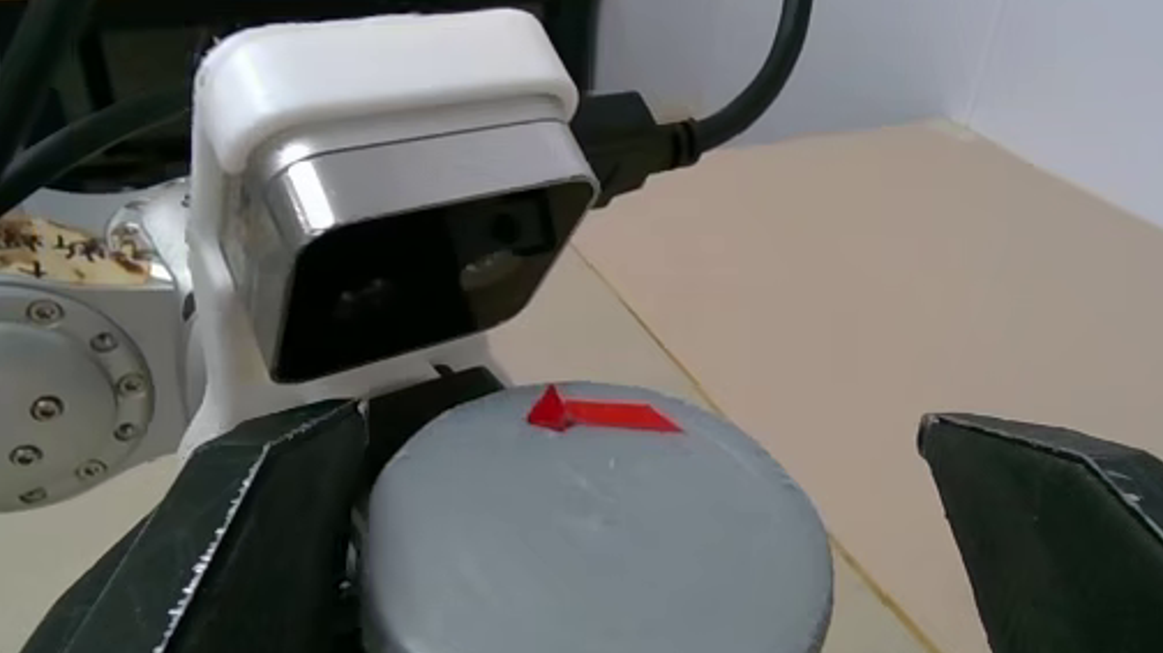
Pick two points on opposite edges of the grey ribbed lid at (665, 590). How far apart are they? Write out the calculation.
Physical size ~ 4.4 cm
Opposite edges: (365, 590), (831, 590)
Size in pixels = 831 - 365 = 466 px
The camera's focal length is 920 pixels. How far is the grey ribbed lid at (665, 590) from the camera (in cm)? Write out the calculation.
Depth = focal length * physical size / size in pixels = 920 * 4.4 / 466 = 8.7 cm
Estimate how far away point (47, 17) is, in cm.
9.9
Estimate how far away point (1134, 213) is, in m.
0.664
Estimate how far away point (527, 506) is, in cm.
8.5
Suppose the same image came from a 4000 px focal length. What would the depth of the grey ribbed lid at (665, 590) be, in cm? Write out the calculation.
Depth = focal length * physical size / size in pixels = 4000 * 4.4 / 466 = 37.8 cm
